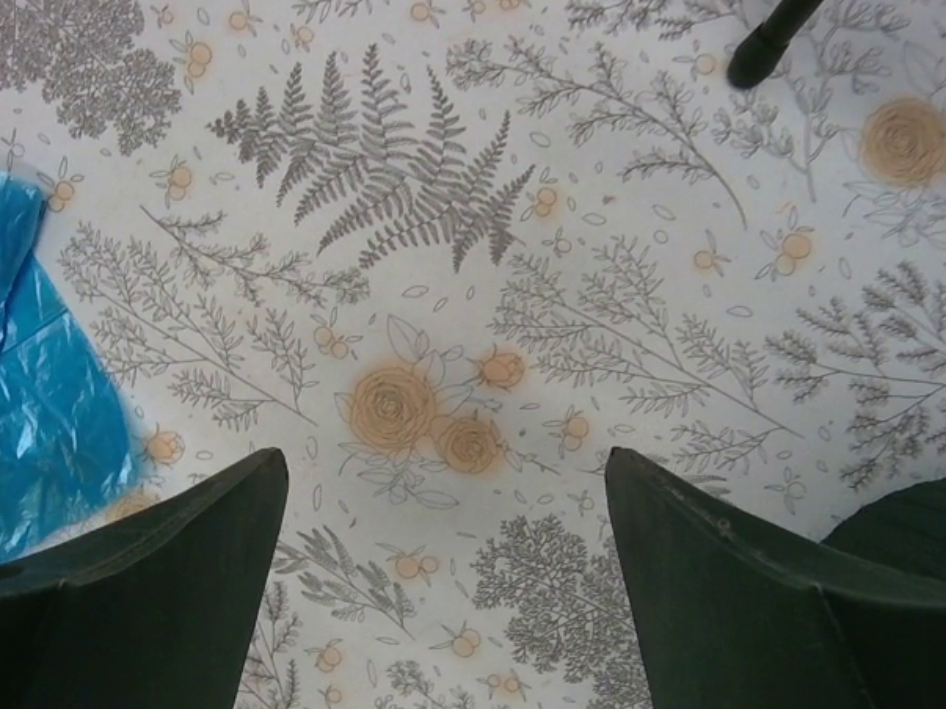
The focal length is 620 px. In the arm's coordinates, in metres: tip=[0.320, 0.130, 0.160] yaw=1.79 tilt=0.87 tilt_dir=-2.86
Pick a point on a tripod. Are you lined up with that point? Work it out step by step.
Tripod: pixel (758, 54)
Where the gripper would land if lowered straight down: (471, 421)
Gap right in the picture: about 0.124 m
Gap up in the picture: about 0.159 m
Picture right, in the arm's axes = (cos(yaw), sin(yaw)) = (cos(1.79), sin(1.79)) = (-0.217, 0.976)
Picture up, in the arm's axes = (-sin(yaw), cos(yaw)) = (-0.976, -0.217)
Move = gap right * picture right + gap up * picture up = 0.124 * (-0.217, 0.976) + 0.159 * (-0.976, -0.217) = (-0.182, 0.087) m
Goal = tip + move = (0.320, 0.130) + (-0.182, 0.087) = (0.138, 0.217) m
Distance to move = sqrt((-0.182)^2 + 0.087^2) = 0.202 m
Lined up (within 0.02 m)? 0.202 >= 0.02, so no
